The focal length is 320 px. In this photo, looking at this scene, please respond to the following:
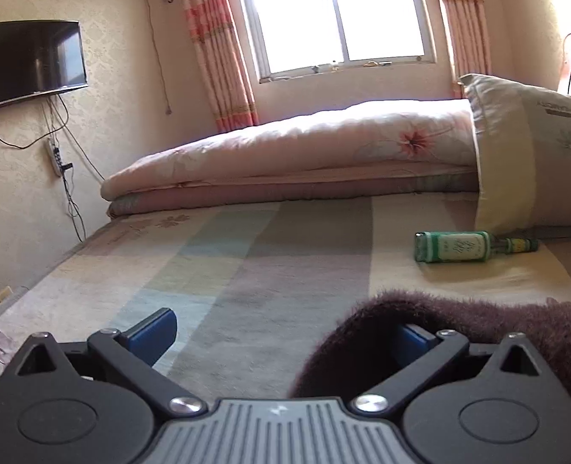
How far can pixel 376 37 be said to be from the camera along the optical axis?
1993mm

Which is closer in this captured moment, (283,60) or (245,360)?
(245,360)

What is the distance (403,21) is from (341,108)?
890 millimetres

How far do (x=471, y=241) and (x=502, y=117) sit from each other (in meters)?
0.266

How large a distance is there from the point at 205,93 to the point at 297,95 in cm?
75.3

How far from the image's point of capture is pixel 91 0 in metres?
1.291

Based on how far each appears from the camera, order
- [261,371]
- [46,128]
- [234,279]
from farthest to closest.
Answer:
[46,128] → [234,279] → [261,371]

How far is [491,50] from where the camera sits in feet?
5.469

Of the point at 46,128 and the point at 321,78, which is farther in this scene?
the point at 321,78

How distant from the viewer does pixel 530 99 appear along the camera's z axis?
443 millimetres

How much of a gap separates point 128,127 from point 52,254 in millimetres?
982

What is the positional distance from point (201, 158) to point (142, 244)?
289 millimetres

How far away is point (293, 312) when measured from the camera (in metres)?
0.431

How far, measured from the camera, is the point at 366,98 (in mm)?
2134

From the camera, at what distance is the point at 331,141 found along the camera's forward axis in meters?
0.717

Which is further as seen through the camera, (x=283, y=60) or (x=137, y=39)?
(x=283, y=60)

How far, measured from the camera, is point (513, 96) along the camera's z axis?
1.534ft

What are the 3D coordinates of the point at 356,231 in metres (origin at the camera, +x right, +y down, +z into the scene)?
(0.141, -0.001, 0.616)

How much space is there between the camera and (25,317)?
0.505 metres

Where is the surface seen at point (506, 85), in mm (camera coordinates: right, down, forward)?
(468, -311, 493)

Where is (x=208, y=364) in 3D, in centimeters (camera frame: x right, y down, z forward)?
(-9.5, 16.5, 36.3)

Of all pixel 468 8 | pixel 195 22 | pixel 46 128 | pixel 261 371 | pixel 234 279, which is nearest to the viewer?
pixel 261 371

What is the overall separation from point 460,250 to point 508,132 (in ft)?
0.837
